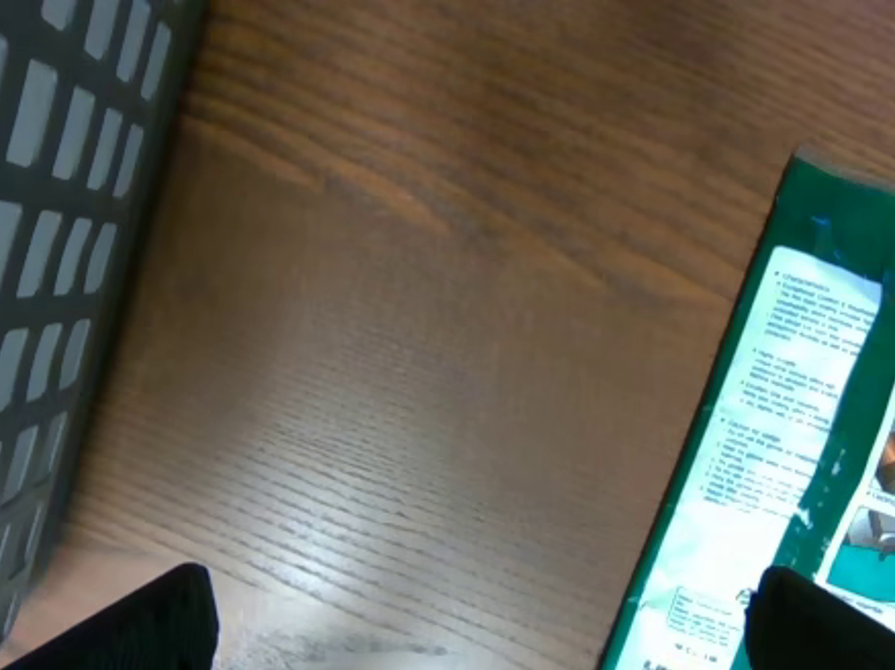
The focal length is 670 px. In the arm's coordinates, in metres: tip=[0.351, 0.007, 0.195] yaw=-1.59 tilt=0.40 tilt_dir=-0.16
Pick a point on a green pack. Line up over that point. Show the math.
Green pack: at (891, 305)
Spot straight below the gripper: (447, 413)
Gap right in the image ≈ 0.195 m
Gap up in the image ≈ 0.051 m
Image right, in the arm's axes = (cos(yaw), sin(yaw)) = (cos(-1.59), sin(-1.59)) = (-0.019, -1.000)
Image up, in the arm's axes = (-sin(yaw), cos(yaw)) = (1.000, -0.019)
Move = gap right * image right + gap up * image up = 0.195 * (-0.019, -1.000) + 0.051 * (1.000, -0.019) = (0.047, -0.196) m
Goal = tip + move = (0.351, 0.007) + (0.047, -0.196) = (0.398, -0.189) m
Distance to move = sqrt(0.047^2 + (-0.196)^2) = 0.202 m
Lined up to begin with (within 0.02 m)? 0.202 >= 0.02, so no
